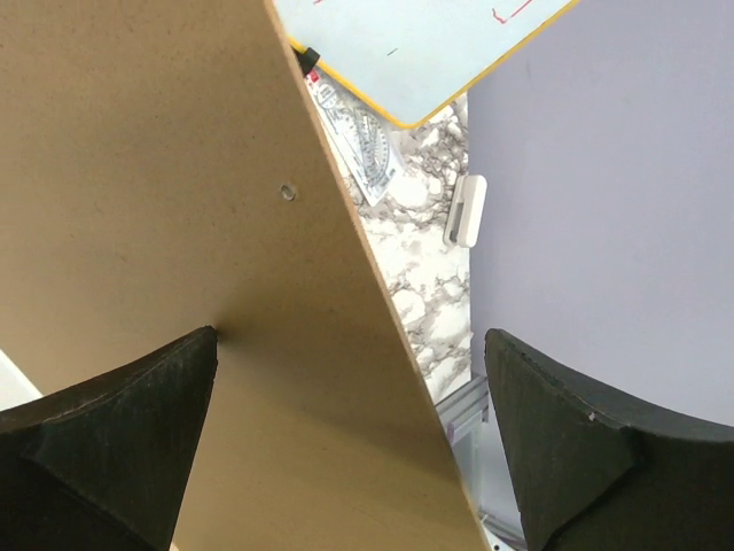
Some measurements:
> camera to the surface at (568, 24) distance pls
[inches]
22.4 in
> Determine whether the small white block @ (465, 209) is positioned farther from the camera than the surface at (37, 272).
yes
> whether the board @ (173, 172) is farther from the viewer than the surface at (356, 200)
no
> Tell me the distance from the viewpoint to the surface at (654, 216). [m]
0.556 m
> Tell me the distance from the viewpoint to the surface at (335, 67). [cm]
43.0 cm
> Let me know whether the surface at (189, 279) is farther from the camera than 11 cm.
yes
